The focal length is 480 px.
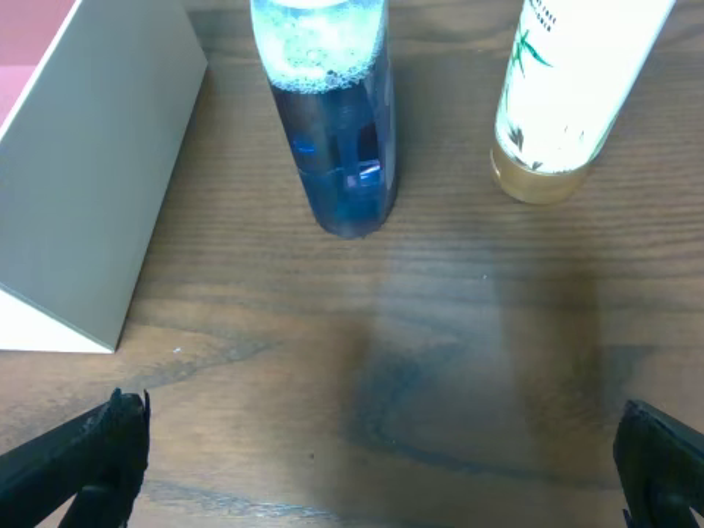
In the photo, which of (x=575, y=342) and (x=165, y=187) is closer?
(x=575, y=342)

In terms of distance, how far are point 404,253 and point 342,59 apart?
10.1cm

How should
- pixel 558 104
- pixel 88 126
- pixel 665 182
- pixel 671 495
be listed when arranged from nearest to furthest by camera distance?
1. pixel 671 495
2. pixel 558 104
3. pixel 88 126
4. pixel 665 182

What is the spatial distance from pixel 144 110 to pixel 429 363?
178mm

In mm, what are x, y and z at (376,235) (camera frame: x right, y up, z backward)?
(12, 14, -230)

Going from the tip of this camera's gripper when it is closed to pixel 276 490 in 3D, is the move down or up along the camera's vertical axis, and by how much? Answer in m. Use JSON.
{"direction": "down", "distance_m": 0.052}

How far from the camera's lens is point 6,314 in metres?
0.178

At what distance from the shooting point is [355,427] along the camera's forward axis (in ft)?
0.622

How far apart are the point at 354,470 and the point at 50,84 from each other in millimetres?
179

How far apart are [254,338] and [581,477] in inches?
5.60

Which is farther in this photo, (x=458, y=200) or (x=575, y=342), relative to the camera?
(x=458, y=200)

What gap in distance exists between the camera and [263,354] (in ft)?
0.684

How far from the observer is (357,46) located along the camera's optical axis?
146mm

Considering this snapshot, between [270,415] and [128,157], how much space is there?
132 mm

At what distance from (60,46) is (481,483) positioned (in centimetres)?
22.3

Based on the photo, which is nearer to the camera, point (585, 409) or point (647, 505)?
point (647, 505)

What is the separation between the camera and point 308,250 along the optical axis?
230 mm

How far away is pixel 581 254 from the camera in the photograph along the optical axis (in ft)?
0.700

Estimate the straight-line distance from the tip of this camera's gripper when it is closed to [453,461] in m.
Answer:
0.100

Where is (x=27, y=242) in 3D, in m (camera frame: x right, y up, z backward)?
(-0.108, 0.007, -0.165)

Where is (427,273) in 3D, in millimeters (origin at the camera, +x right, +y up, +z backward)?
(35, -4, -218)

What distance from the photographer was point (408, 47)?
29.1 cm

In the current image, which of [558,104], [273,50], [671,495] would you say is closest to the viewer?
[671,495]

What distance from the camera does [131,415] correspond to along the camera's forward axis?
0.309ft

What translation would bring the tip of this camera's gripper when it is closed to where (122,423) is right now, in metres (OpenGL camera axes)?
(-0.048, 0.005, 0.004)

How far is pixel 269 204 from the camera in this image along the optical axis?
0.807 ft

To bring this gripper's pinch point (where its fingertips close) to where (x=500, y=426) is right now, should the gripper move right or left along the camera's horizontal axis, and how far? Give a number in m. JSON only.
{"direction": "right", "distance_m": 0.053}
